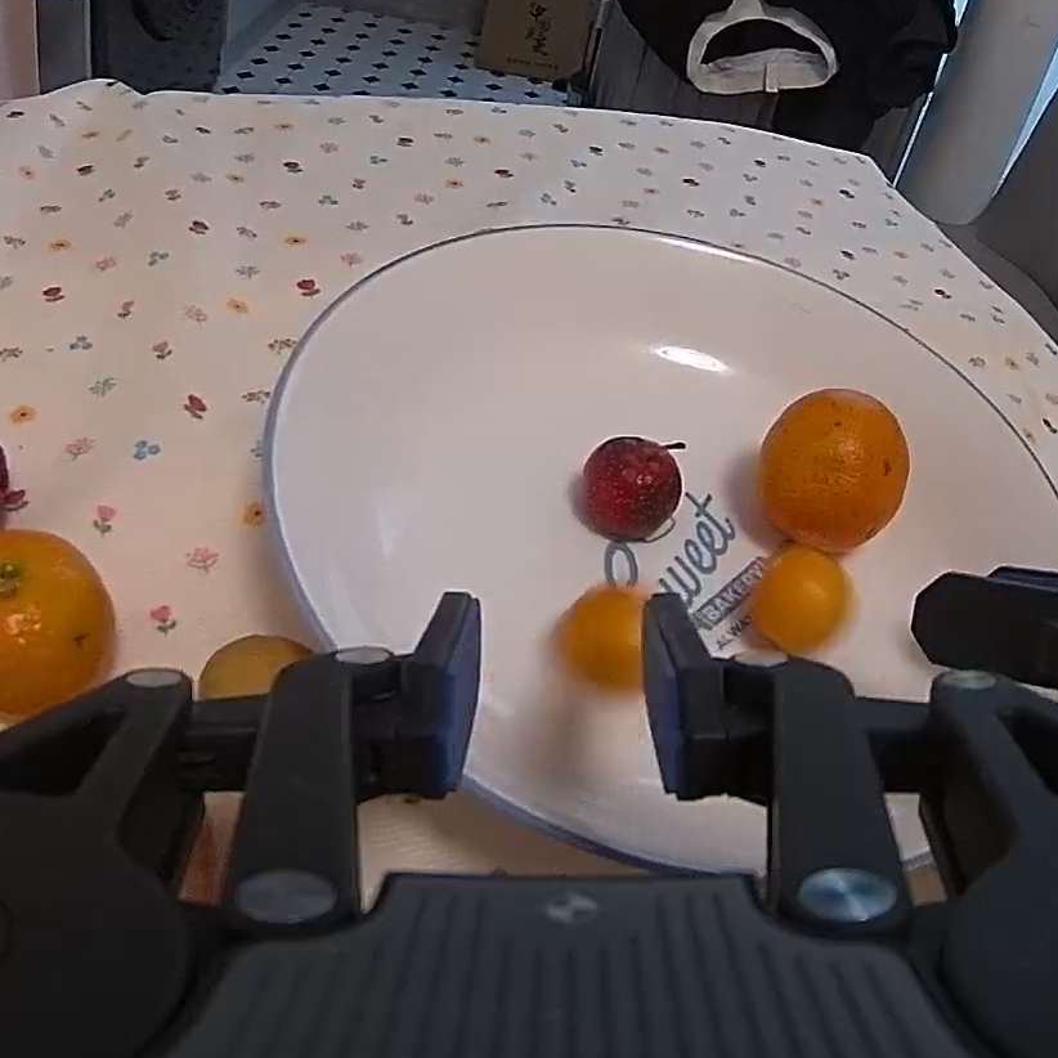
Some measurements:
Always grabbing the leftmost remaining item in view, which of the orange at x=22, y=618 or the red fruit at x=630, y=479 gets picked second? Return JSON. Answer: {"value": "the red fruit"}
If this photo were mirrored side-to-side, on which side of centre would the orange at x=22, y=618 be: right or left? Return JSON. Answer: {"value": "right"}
